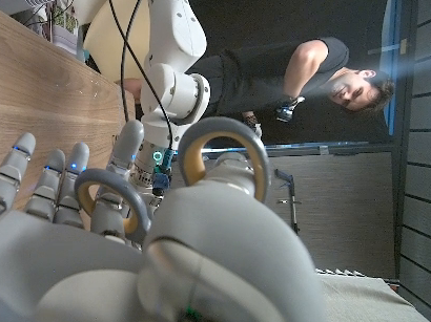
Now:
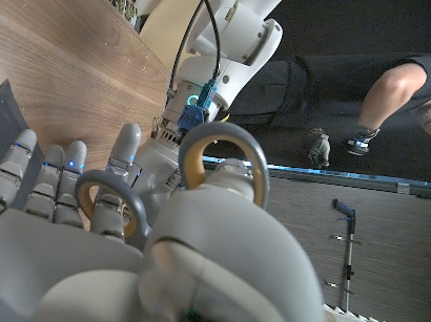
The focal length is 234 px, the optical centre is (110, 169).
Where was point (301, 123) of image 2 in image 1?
[238, 108]
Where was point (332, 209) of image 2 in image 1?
[275, 178]
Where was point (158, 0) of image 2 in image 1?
[95, 9]
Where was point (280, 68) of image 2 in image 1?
[215, 63]
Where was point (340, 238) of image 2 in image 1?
[285, 202]
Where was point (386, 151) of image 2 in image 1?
[306, 121]
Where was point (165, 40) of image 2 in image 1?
[108, 47]
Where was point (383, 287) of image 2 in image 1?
[322, 235]
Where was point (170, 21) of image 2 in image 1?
[110, 28]
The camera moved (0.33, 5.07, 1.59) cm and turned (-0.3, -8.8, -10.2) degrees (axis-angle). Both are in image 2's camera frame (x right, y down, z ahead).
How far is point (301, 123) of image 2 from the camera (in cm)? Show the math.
In image 1: (238, 108)
Lens distortion: small, but non-square pixels can throw off triangulation
Depth by eye ≈ 118.1 cm
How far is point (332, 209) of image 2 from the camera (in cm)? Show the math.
In image 1: (275, 178)
Lens distortion: small
With the camera's turn undone = (275, 178) rotated by (0.3, 8.8, 10.2) degrees = (331, 214)
Shift in y = 214 − 209 = 5 px, too small to triangulate
Depth by eye ≈ 155.4 cm
